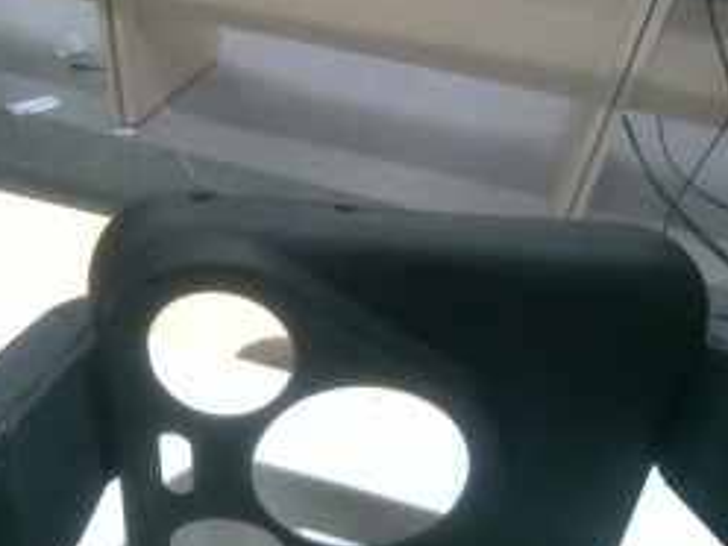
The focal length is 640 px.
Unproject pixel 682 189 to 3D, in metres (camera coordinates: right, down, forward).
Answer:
(0.835, -0.220, 1.731)

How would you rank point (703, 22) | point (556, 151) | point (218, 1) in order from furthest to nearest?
1. point (556, 151)
2. point (218, 1)
3. point (703, 22)

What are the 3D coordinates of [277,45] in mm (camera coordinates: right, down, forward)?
(-314, -820, 2291)

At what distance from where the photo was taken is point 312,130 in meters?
1.858

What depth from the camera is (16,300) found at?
0.293 meters

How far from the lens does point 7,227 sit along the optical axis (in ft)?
1.183

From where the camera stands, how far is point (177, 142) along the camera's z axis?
170.8 centimetres

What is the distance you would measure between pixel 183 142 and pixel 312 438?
62.37 inches

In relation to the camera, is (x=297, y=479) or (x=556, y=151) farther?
(x=556, y=151)

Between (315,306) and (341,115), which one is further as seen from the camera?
(341,115)

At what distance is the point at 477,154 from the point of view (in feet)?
6.193

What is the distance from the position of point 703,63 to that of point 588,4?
257mm

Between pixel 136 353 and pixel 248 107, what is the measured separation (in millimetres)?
1934

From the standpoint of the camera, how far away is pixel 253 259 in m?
0.078

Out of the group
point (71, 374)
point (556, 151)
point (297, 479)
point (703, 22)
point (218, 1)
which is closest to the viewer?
point (71, 374)

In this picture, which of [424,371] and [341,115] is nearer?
[424,371]

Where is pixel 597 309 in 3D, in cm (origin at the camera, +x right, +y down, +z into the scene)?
(3.0, 0.5, 8.4)

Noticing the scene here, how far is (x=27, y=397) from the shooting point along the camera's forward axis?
0.070 m

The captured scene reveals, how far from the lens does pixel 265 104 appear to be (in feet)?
6.385

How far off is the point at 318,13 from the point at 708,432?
59.57 inches

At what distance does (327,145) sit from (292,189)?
0.836 feet

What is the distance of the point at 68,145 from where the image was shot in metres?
1.610

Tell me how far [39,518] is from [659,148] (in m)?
1.901
